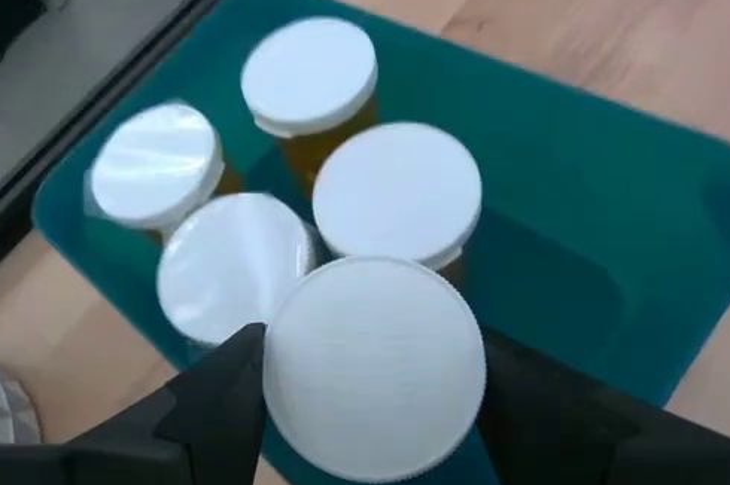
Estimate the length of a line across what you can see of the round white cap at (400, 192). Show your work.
Real span ≈ 4.3 cm
Edges: (318, 180), (480, 204)
Span in pixels = √((480 - 318)² + (204 - 180)²) = 164 px
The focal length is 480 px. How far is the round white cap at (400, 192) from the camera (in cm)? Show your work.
Distance = focal length · real span / span in pixels = 480 · 4.3 / 164 = 12.6 cm
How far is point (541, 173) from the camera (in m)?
0.162
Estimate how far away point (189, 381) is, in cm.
7.7
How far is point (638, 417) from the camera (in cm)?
6.4
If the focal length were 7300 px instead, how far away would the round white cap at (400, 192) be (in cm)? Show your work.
Distance = focal length · real span / span in pixels = 7300 · 4.3 / 164 = 191.4 cm
